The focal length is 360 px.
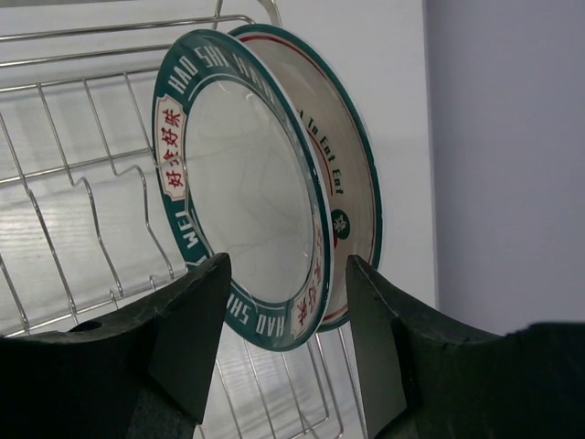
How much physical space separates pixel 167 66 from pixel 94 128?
0.107m

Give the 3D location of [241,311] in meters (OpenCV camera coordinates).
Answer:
(-0.042, 0.068, 0.258)

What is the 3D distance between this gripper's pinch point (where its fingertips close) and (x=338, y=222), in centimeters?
6.9

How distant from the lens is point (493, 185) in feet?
1.337

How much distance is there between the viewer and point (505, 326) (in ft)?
1.345

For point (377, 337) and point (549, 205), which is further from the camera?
point (549, 205)

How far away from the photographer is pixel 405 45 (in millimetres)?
409

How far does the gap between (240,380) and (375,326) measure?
0.299 meters

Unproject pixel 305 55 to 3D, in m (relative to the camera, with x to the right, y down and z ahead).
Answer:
(0.003, -0.081, 0.179)

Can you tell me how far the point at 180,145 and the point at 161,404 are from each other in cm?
22.0

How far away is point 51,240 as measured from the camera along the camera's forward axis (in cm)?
28.3

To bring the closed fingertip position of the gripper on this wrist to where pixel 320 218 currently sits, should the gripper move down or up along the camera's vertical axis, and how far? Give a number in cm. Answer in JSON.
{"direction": "up", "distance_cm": 1.9}

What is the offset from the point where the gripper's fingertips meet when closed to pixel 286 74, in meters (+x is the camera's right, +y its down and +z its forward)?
(-0.002, -0.094, 0.039)

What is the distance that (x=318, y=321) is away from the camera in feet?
0.570

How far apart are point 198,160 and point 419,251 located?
0.287 m

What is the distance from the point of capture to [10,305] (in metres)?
0.274

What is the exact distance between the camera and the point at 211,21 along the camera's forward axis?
1.053ft

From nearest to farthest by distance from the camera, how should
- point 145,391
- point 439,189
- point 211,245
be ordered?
1. point 145,391
2. point 211,245
3. point 439,189

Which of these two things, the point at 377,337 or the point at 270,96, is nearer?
the point at 377,337

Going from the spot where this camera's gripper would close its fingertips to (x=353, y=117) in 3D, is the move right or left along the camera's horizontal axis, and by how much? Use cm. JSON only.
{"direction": "right", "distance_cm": 3.2}

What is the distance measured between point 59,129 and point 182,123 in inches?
4.34

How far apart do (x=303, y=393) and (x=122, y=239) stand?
23.7 centimetres

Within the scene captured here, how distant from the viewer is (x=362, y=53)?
386mm

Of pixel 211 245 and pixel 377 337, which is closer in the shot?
pixel 377 337

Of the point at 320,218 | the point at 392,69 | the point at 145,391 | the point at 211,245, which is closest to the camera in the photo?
the point at 145,391

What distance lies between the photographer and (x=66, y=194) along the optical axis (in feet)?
0.934

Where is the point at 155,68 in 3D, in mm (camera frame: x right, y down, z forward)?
(-124, -127, 305)
